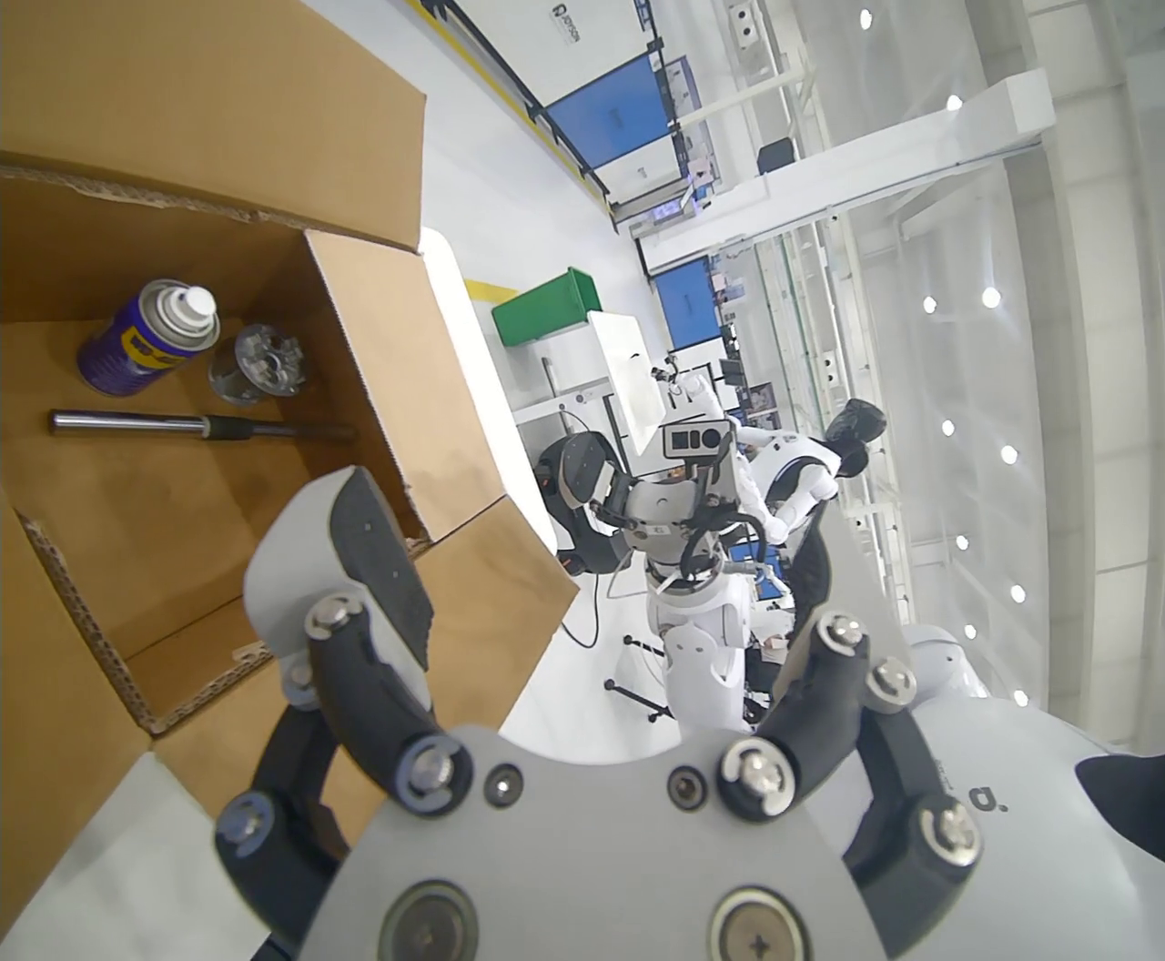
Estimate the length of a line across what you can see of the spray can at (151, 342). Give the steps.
Real span ≈ 4.1 cm
Opposite edges: (126, 303), (169, 371)
Span in pixels = √((169 - 126)² + (371 - 303)²) = 80 px
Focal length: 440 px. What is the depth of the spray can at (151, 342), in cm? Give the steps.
Distance from the camera = focal length × real span / span in pixels = 440 × 4.1 / 80 = 22.5 cm
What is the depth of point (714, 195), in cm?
493.6
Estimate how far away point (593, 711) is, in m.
2.172
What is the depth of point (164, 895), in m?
0.235
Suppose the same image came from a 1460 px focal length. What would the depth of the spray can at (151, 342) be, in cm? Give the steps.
Distance from the camera = focal length × real span / span in pixels = 1460 × 4.1 / 80 = 74.8 cm
